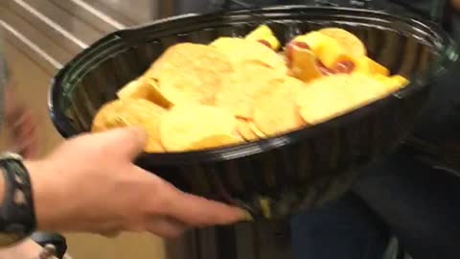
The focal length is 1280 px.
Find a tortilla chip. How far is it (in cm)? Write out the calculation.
Location: (190, 73)
Opposite edges: (145, 77), (232, 68)
Span in the image = √((232 - 145)² + (77 - 68)²) = 87 px
True span ≈ 7.1 cm
Distance from the camera = focal length · true span / span in the image = 1280 · 7.1 / 87 = 104.5 cm
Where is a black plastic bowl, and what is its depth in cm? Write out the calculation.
Location: (283, 155)
Opposite edges: (50, 106), (426, 98)
Span in the image = √((426 - 50)² + (106 - 98)²) = 376 px
True span ≈ 28.8 cm
Distance from the camera = focal length · true span / span in the image = 1280 · 28.8 / 376 = 98.0 cm
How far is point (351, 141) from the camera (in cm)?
94.1
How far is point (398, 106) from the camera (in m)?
0.943
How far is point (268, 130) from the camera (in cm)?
95.9
